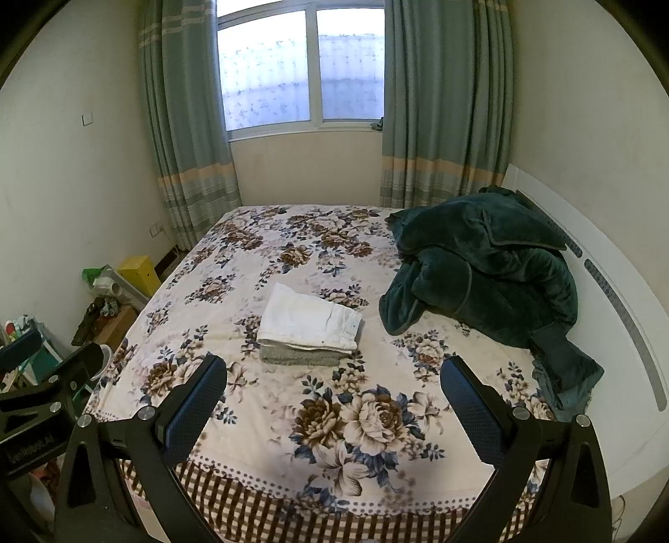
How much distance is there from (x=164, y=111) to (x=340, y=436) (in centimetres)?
230.4

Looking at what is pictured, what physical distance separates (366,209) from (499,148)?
1.05m

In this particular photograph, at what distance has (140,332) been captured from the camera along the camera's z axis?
86.9 cm

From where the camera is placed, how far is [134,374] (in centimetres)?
69.6

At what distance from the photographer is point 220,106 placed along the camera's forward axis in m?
1.41

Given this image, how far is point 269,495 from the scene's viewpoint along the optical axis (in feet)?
1.47

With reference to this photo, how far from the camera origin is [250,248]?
1296 mm

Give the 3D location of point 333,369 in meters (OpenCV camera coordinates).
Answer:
(-0.001, 0.274, 0.758)

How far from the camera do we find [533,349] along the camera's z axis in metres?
0.73

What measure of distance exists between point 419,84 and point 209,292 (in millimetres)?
1663

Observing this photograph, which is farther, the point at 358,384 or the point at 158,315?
the point at 158,315

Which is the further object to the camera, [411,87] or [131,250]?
[131,250]

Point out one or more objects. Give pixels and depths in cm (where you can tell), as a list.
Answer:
- grey garment [299,357]: 75.0 cm
- white headboard [619,300]

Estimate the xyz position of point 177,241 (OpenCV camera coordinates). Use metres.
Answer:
(-1.502, -0.389, 2.125)

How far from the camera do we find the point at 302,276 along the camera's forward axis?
1.10m

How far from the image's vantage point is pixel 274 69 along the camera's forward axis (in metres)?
1.38

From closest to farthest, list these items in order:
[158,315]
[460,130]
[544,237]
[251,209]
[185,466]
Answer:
[185,466] → [544,237] → [158,315] → [460,130] → [251,209]

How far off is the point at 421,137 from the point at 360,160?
0.46m
